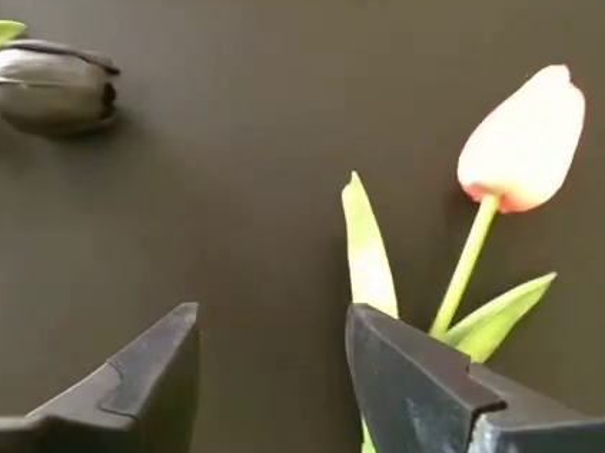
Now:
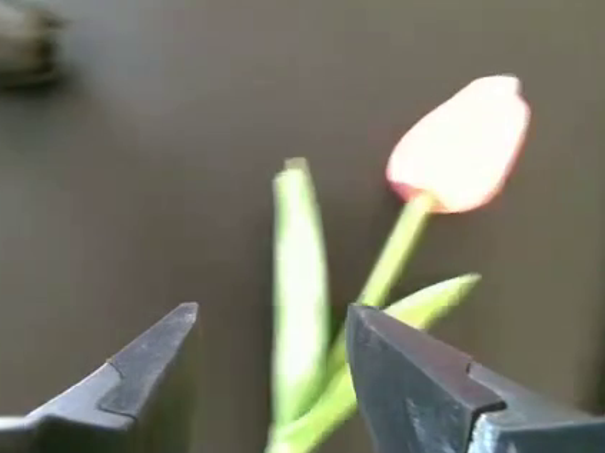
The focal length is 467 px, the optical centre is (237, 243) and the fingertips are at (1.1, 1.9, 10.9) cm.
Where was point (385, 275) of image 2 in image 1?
[462, 279]
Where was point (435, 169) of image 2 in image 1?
[504, 165]
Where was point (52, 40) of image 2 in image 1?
[113, 86]
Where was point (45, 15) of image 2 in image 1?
[105, 65]
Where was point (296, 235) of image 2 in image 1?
[362, 246]
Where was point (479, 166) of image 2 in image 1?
[546, 158]
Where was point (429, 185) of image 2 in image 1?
[502, 182]
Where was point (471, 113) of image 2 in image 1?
[533, 106]
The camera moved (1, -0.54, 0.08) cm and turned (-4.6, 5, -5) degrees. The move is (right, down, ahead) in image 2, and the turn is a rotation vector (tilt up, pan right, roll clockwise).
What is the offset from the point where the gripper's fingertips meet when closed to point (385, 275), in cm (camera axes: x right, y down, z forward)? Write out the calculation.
Match in image 1: (462, 279)
Lens distortion: small
Corrected for the turn = (462, 279) rotated by (4.6, -5, 5) degrees = (411, 258)
Shift in x = 411 − 385 = 26 px
Pixels from centre = 411 − 237 = 174 px
Depth = (focal length × move right − pixels from centre × move ahead) / shift = (467 × 1 − 174 × 0.08) / 26 = (467 − 13.92) / 26 = 453.08 / 26 = 17.4 cm
Right of the camera = (x − centre x) × depth / focal length = (385 − 237) × 17.4 / 467 = 5.5 cm
Down from the camera = (y − centre y) × depth / focal length = (275 − 243) × 17.4 / 467 = 1.2 cm
From the fingertips = (right, down, depth) − fingertips = (5.5, 1.2, 17.4) − (1.1, 1.9, 10.9) = (4.4, -0.7, 6.5) cm
Is that point where the fingertips would close? no
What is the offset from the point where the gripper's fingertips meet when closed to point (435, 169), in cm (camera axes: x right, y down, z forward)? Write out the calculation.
Match in image 1: (504, 165)
Lens distortion: small
Corrected for the turn = (504, 165) rotated by (4.6, -5, 5) degrees = (463, 152)
Shift in x = 463 − 435 = 28 px
Pixels from centre = 463 − 237 = 226 px
Depth = (focal length × move right − pixels from centre × move ahead) / shift = (467 × 1 − 226 × 0.08) / 28 = (467 − 18.08) / 28 = 448.92 / 28 = 16.0 cm
Right of the camera = (x − centre x) × depth / focal length = (435 − 237) × 16.0 / 467 = 6.8 cm
Down from the camera = (y − centre y) × depth / focal length = (169 − 243) × 16.0 / 467 = -2.5 cm
From the fingertips = (right, down, depth) − fingertips = (6.8, -2.5, 16.0) − (1.1, 1.9, 10.9) = (5.7, -4.4, 5.1) cm
Is that point where the fingertips would close? no
